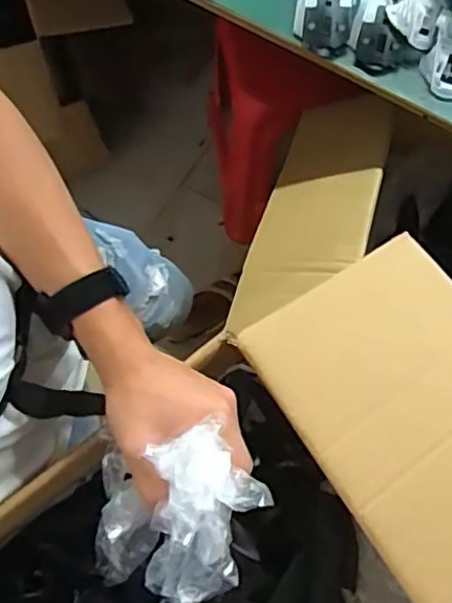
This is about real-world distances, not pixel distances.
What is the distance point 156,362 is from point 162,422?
1.63 inches

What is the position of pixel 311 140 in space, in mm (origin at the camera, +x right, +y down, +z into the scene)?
(137, -256, 925)

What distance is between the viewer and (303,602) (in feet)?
1.75

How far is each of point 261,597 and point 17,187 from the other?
1.224ft

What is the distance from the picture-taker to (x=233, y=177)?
1.23 m

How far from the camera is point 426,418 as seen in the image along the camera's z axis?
446 millimetres

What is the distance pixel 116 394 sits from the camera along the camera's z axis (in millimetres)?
428

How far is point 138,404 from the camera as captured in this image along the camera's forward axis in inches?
16.68

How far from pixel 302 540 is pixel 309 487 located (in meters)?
0.04

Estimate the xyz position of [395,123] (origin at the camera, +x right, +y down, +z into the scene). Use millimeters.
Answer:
(246, -258, 834)

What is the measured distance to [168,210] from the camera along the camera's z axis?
144.3 centimetres

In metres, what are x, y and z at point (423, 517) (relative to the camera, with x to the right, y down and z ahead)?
(0.137, 0.145, 0.425)

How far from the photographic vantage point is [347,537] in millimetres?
554

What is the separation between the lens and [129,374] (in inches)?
16.86

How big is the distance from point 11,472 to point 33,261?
19.0 centimetres

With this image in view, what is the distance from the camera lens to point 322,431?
1.465 ft
